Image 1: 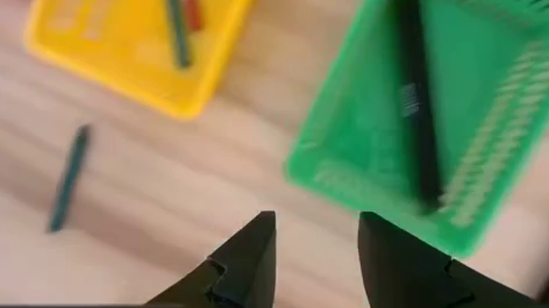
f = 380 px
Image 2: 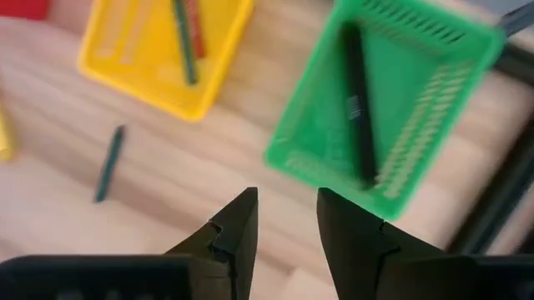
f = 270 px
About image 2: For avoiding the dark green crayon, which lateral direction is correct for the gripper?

right

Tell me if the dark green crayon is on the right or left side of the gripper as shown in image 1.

left

